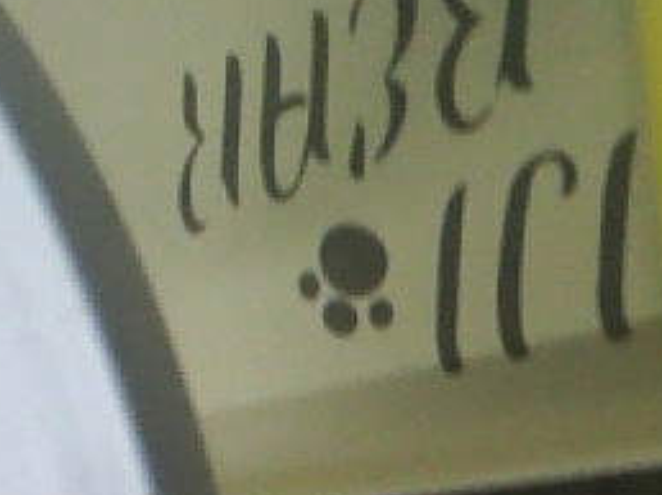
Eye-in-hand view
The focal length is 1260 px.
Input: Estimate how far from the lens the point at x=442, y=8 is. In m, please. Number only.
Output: 0.214
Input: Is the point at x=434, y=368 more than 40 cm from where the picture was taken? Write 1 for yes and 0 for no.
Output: 0
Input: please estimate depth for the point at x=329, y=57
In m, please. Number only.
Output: 0.227
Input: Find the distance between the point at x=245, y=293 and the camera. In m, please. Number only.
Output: 0.239
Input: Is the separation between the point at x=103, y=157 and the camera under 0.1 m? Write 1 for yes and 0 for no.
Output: 0
